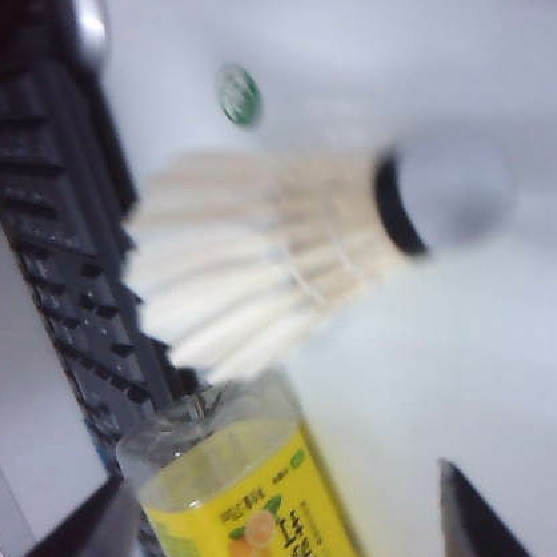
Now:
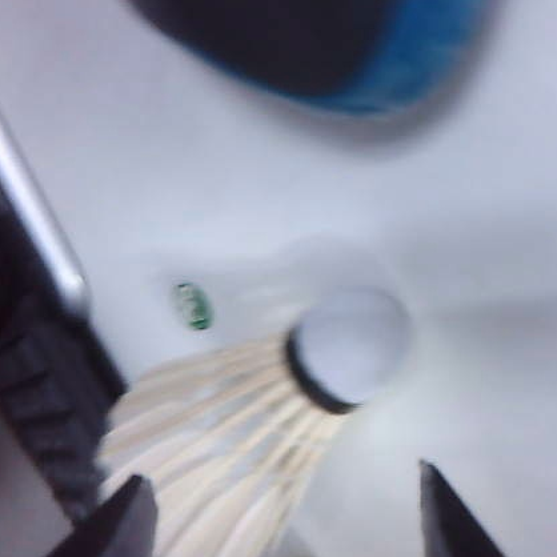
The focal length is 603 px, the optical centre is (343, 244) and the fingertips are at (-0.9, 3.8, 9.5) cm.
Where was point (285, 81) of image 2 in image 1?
out of view
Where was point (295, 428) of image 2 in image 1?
[357, 256]
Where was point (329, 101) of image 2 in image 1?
out of view
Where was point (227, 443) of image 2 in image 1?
[280, 250]
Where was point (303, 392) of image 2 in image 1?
[380, 222]
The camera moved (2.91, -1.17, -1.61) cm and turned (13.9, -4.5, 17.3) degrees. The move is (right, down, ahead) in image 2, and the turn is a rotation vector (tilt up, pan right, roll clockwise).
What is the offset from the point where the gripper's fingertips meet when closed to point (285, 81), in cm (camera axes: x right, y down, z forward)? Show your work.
Same point in image 1: out of view, so can't triangulate
Estimated depth ~ 9.4 cm
Right of the camera = (x - centre x) * depth / focal length = (285 - 343) * 9.4 / 603 = -0.9 cm
Down from the camera = (y - centre y) * depth / focal length = (81 - 244) * 9.4 / 603 = -2.5 cm
Offset = (right, down, depth) - fingertips = (-0.9, -2.5, 9.4) - (-0.9, 3.8, 9.5) = (0.0, -6.3, -0.1) cm
Would the fingertips close on that exact spot? no
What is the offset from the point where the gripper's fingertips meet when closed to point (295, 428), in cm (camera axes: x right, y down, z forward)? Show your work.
Same point in image 1: (357, 256)
Lens distortion: small
Without the rotation = (357, 256) rotated by (-13.9, 4.5, -17.3) degrees = (431, 392)
Parallax in x = 431 - 295 = 136 px
Pixels from centre = 431 - 343 = 88 px
Depth = (focal length * move right - pixels from centre * move ahead) / parallax = (603 * 2.91 - 88 * (-1.61)) / 136 = (1754.73 - (-141.68)) / 136 = 1896.41 / 136 = 13.9 cm
Right of the camera = (x - centre x) * depth / focal length = (295 - 343) * 13.9 / 603 = -1.1 cm
Down from the camera = (y - centre y) * depth / focal length = (428 - 244) * 13.9 / 603 = 4.2 cm
Offset = (right, down, depth) - fingertips = (-1.1, 4.2, 13.9) - (-0.9, 3.8, 9.5) = (-0.2, 0.4, 4.4) cm
Would the fingertips close on that exact spot? no
